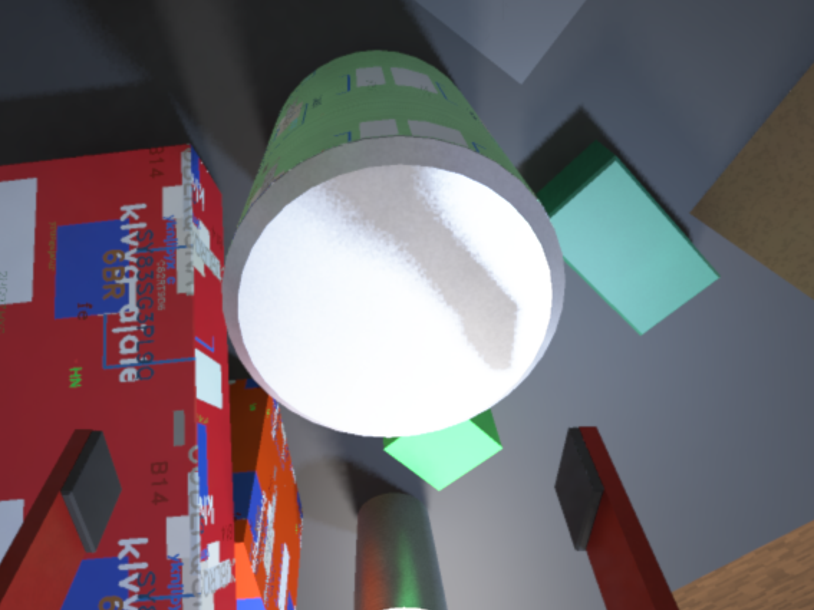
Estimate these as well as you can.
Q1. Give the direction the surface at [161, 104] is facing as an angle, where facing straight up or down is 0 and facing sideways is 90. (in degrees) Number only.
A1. 0

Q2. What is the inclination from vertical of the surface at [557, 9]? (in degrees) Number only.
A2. 90

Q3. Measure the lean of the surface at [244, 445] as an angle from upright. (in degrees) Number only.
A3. 0

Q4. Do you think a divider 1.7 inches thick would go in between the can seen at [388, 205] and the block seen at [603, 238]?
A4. no

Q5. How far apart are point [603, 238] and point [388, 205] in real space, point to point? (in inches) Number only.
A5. 5.1

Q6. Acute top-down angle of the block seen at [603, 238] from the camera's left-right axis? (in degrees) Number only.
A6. 45

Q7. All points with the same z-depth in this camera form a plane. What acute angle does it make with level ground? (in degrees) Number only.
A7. 30

